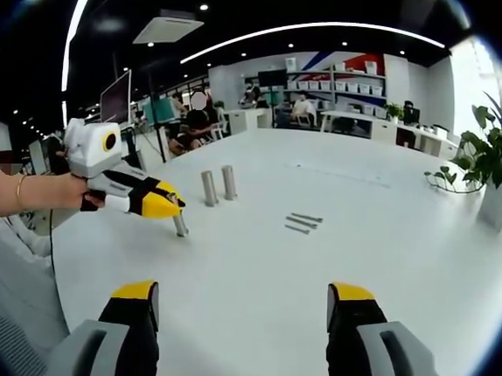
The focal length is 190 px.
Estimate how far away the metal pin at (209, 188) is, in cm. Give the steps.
Actual span ≈ 6.7 cm
Endpoints: (207, 170), (212, 206)
Apparent span = sqrt((212 - 207)^2 + (206 - 170)^2) = 36 px
Distance = focal length * actual span / apparent span = 190 * 6.7 / 36 = 35.4 cm
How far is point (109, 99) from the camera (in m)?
0.631
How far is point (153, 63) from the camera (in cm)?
139.8
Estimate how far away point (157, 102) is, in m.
1.590
